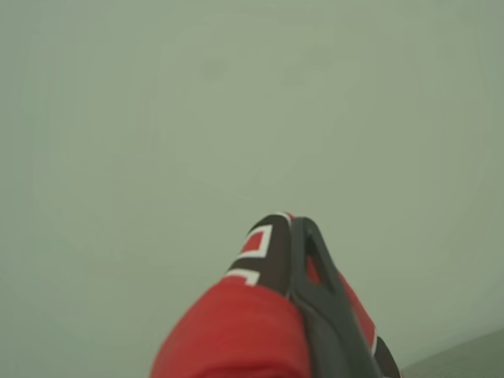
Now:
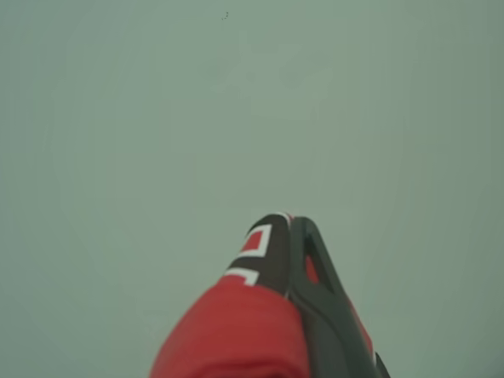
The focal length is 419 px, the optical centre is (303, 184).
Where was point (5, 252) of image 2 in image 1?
[333, 115]
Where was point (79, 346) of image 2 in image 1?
[377, 183]
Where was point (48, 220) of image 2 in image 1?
[358, 93]
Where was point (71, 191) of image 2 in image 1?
[371, 72]
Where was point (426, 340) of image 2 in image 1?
out of view
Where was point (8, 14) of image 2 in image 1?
out of view
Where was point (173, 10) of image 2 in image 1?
out of view
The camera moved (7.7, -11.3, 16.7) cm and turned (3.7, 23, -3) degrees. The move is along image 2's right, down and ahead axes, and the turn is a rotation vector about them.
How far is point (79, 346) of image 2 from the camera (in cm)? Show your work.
Same point in image 1: (377, 183)
Lens distortion: small
With the camera's turn undone = (377, 183) rotated by (-3.7, -23, 3) degrees = (206, 210)
Parallax in y = 210 - 346 = -136 px
Pixels from centre = 210 - 184 = 26 px
Depth = (focal length * move down - pixels from centre * move ahead) / parallax = (419 * (-11.3) - 26 * 16.7) / (-136) = (-4734.7 - 434.2) / (-136) = -5168.9 / (-136) = 38.0 cm
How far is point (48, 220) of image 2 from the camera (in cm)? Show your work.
Same point in image 1: (358, 93)
Lens distortion: small
With the camera's turn undone = (358, 93) rotated by (-3.7, -23, 3) degrees = (191, 118)
Parallax in x = 191 - 48 = 143 px
Pixels from centre = 191 - 303 = -112 px
Depth = (focal length * move right - pixels from centre * move ahead) / parallax = (419 * 7.7 - (-112) * 16.7) / 143 = (3226.3 - (-1870.4)) / 143 = 5096.7 / 143 = 35.6 cm
